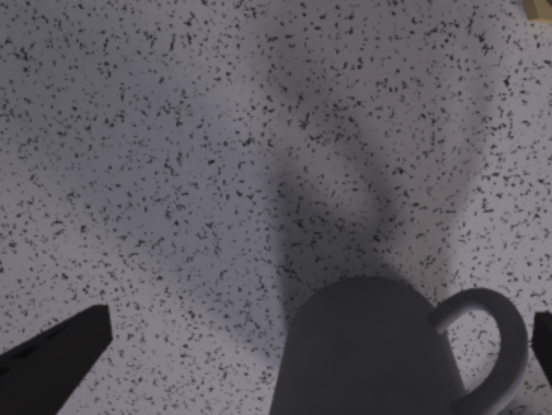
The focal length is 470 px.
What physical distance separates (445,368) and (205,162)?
14.1cm

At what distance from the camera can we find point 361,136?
216mm

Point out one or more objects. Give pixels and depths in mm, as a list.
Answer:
- mug [383,385]: 161 mm

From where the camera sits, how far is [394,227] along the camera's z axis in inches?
8.97

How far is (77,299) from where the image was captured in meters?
0.267

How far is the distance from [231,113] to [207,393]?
154 millimetres

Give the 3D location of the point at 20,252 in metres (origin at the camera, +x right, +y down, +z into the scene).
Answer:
(-0.126, 0.021, 0.263)

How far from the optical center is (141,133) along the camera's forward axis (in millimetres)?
233

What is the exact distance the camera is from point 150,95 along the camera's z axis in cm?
22.6

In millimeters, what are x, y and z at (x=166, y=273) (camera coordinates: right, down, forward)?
(-54, 33, 255)

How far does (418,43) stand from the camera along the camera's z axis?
0.199 meters

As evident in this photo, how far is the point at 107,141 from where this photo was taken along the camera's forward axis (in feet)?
0.776

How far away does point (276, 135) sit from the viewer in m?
0.223
